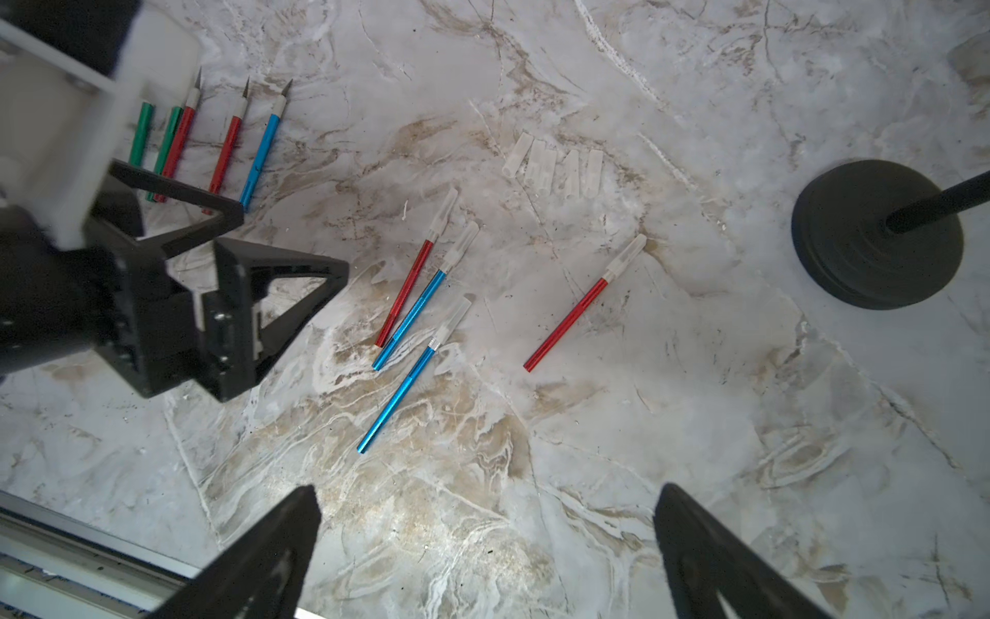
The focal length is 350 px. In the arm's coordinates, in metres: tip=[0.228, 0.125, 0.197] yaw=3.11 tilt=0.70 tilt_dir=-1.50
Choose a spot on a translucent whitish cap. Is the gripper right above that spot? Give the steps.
Translucent whitish cap: pixel (455, 254)
Going straight down, the gripper lands at: (509, 435)
Gap right in the picture ≈ -0.045 m
Gap up in the picture ≈ 0.138 m
Picture right, in the arm's axes = (cos(yaw), sin(yaw)) = (cos(3.11), sin(3.11)) = (-1.000, 0.032)
Picture up, in the arm's axes = (-sin(yaw), cos(yaw)) = (-0.032, -1.000)
Move = gap right · picture right + gap up · picture up = -0.045 · (-1.000, 0.032) + 0.138 · (-0.032, -1.000) = (0.041, -0.139) m
New position = tip + move = (0.228, 0.125) + (0.041, -0.139) = (0.269, -0.014) m
Distance to move = √(0.041² + (-0.139)²) = 0.145 m
Lined up (within 0.02 m)? 0.145 ≥ 0.02, so no
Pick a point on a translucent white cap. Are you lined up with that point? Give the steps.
Translucent white cap: pixel (634, 248)
Going straight down, the gripper lands at: (509, 435)
Gap right in the picture ≈ 0.104 m
Gap up in the picture ≈ 0.139 m
Picture right, in the arm's axes = (cos(yaw), sin(yaw)) = (cos(3.11), sin(3.11)) = (-1.000, 0.032)
Picture up, in the arm's axes = (-sin(yaw), cos(yaw)) = (-0.032, -1.000)
Move = gap right · picture right + gap up · picture up = 0.104 · (-1.000, 0.032) + 0.139 · (-0.032, -1.000) = (-0.108, -0.136) m
New position = tip + move = (0.228, 0.125) + (-0.108, -0.136) = (0.120, -0.011) m
Distance to move = √((-0.108)² + (-0.136)²) = 0.174 m
Lined up (within 0.02 m)? 0.174 ≥ 0.02, so no
